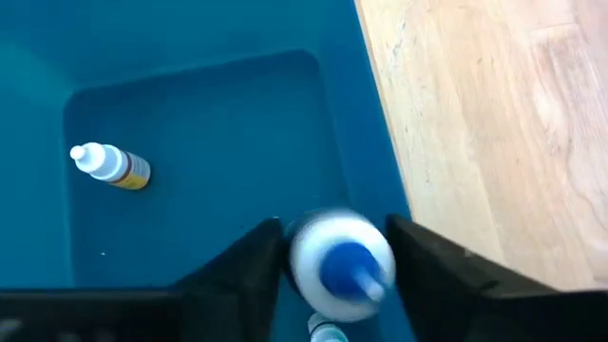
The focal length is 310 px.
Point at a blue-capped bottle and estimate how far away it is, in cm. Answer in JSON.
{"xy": [341, 264], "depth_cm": 7.7}
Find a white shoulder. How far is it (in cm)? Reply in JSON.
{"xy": [309, 249], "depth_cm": 8.1}
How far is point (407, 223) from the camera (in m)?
0.10
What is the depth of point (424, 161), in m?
0.19
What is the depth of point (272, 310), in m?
0.08
